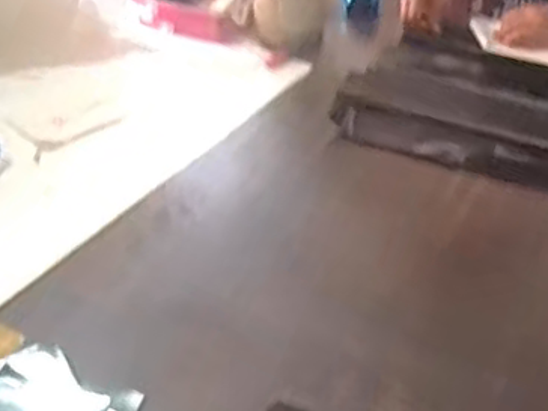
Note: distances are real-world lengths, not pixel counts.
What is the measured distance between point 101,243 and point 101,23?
0.53 metres

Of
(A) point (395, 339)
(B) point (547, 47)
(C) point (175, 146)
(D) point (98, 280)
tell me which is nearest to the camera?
(A) point (395, 339)

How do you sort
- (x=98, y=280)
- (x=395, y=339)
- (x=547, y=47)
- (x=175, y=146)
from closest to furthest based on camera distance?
(x=395, y=339) < (x=98, y=280) < (x=175, y=146) < (x=547, y=47)

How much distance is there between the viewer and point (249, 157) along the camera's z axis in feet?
3.76

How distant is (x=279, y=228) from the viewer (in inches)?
39.89

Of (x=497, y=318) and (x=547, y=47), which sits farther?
(x=547, y=47)

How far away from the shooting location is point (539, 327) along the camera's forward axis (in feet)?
2.86

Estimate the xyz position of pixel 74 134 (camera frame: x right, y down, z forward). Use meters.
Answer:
(-0.268, -0.097, 1.205)

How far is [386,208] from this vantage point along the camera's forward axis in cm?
104.9

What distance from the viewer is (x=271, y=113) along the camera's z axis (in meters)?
1.24

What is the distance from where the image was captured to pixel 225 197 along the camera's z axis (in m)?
1.06

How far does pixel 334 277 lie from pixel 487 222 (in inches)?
8.03

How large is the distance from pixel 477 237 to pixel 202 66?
52.0 centimetres

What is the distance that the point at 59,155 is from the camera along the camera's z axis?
117.8 cm

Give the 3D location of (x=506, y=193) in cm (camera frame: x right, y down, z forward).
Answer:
(28.7, -1.5, 106.6)

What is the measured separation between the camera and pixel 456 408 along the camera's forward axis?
792mm

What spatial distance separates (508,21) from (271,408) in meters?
0.83

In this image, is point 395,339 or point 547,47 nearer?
point 395,339

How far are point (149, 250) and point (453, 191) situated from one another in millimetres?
373

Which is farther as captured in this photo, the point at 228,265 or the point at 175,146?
the point at 175,146

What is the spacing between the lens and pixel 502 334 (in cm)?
86.7

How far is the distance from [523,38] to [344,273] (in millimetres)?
597

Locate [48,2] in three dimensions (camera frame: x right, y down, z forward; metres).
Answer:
(-0.352, -0.320, 1.386)
